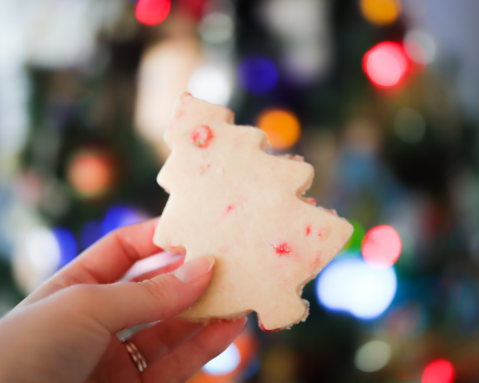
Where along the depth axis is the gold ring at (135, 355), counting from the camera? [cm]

16.5

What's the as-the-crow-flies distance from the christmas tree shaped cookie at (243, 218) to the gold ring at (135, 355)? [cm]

7.2

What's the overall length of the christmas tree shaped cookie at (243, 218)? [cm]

8.7

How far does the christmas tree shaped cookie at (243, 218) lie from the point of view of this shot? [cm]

14.5

